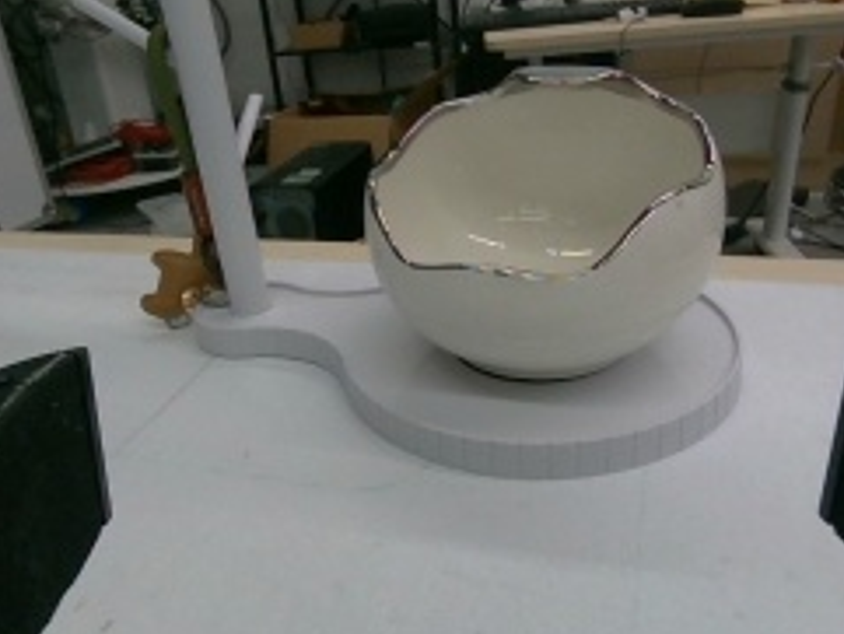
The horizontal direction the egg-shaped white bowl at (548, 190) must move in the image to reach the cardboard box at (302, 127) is left.
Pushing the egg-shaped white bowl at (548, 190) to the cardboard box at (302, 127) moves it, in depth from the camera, farther
